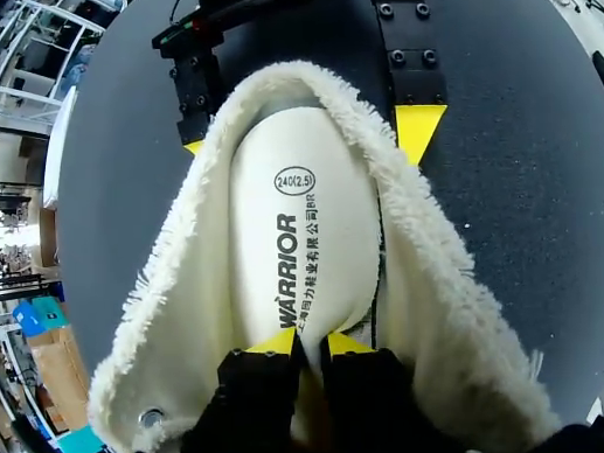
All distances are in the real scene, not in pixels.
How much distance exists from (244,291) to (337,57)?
13.2 cm

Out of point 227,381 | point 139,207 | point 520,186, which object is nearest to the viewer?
point 227,381

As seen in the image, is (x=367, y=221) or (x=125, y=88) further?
(x=125, y=88)

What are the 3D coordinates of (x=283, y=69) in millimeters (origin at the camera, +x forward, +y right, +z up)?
(77, -7, 58)

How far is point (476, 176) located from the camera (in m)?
0.094

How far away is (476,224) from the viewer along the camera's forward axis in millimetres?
94

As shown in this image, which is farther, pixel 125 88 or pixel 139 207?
pixel 125 88

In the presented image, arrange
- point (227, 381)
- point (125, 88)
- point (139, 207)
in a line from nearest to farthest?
point (227, 381), point (139, 207), point (125, 88)

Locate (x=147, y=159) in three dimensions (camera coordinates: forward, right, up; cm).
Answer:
(16.2, -12.1, 5.4)

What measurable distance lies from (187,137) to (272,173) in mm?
51

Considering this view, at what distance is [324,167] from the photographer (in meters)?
0.096

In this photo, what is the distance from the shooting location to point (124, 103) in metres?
0.185

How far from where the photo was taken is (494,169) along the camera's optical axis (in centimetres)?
9.0

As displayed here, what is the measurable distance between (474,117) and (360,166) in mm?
72

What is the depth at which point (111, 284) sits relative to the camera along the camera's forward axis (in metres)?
0.184

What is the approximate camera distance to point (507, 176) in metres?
0.088

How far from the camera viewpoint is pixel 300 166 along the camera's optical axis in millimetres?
98

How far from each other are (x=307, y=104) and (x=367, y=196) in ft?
0.151

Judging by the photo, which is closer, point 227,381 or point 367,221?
point 227,381

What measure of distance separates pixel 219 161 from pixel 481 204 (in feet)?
0.380

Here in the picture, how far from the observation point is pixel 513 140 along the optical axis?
0.281 ft

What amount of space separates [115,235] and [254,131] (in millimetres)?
176

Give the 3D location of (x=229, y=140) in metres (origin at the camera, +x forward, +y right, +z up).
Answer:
(0.090, -0.028, 0.034)
